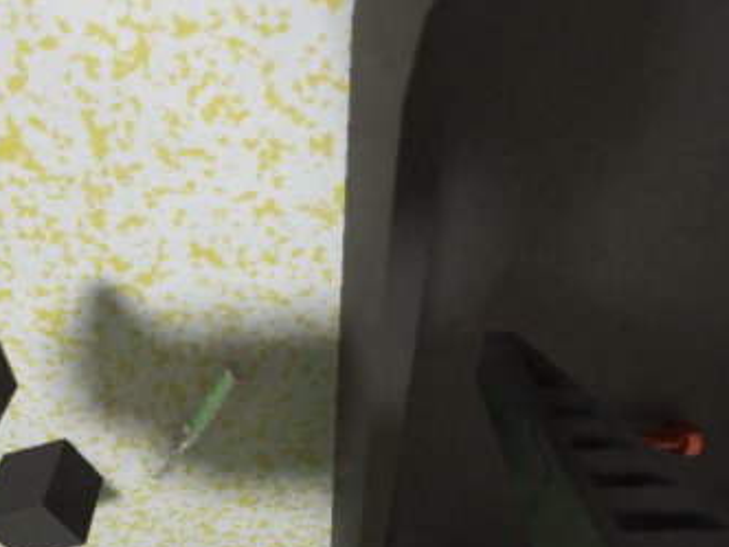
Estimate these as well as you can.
Question: what is distance of the block seen at (40, 499) to the camera
No need to be exact.
Answer: 16 centimeters.

Question: Depth reading at the bolt seen at (675, 438)? No need to be exact.
Answer: 20 centimeters.

Question: Which is the more distant of the surface at (266, 436) and the bin seen at (587, 227)?
Answer: The surface at (266, 436).

Question: What's the distance to the surface at (84, 255) from the camera position? No need to be exact.
Answer: 14 centimeters.

Question: Depth to the surface at (84, 227), please. No need to be exact.
Answer: 13 centimeters.

Question: Camera-to-surface at (214, 490) range? No need to be exact.
Answer: 20 centimeters.

Question: How far does the bin seen at (587, 227) sit from the bolt seen at (675, 438)? No need to be exact.
Answer: 9 centimeters.

Question: If I'm looking through this camera, how far away is the surface at (317, 310)? No need to be exact.
Answer: 16 centimeters.

